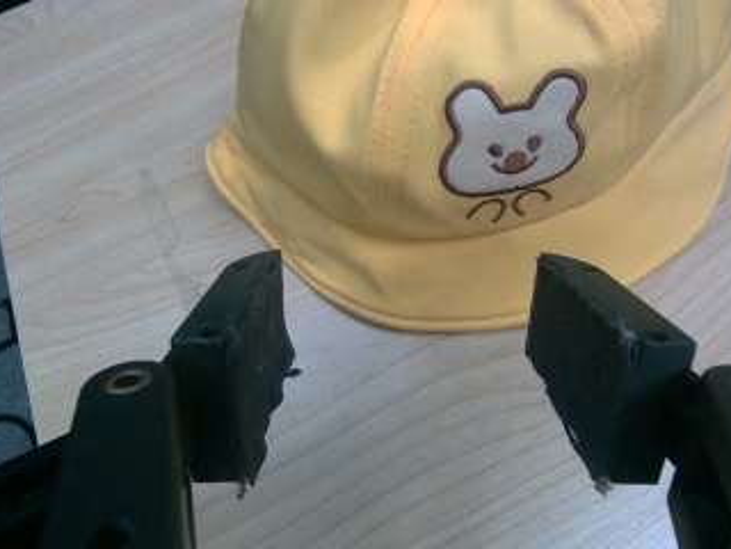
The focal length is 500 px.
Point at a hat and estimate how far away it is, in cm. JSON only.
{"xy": [458, 136], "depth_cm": 15.0}
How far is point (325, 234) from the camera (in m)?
0.201
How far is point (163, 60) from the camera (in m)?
0.300
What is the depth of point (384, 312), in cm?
20.4
